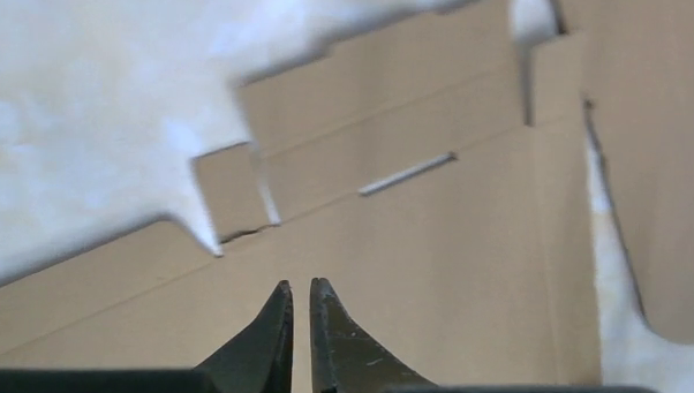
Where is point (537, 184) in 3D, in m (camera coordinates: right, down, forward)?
(0.099, -0.006, 0.271)

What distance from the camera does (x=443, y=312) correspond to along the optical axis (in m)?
0.27

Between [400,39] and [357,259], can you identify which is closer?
[400,39]

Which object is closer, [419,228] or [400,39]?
[400,39]

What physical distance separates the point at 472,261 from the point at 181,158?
0.518 ft

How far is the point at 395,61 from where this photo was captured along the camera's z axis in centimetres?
22.5

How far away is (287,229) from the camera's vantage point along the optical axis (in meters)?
0.23

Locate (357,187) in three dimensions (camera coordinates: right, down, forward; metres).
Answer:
(0.004, -0.004, 0.233)

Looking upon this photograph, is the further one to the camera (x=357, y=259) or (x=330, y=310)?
(x=357, y=259)

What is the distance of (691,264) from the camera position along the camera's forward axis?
0.33 m

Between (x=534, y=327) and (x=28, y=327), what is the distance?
26.5cm

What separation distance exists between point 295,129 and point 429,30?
2.90 inches

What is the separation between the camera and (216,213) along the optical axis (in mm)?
212

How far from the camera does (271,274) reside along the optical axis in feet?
0.75

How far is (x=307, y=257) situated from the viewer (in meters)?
0.23

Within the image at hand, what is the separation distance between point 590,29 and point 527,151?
6.5 cm

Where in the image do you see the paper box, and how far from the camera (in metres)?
[430, 250], 0.257 metres

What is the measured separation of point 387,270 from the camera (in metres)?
0.25
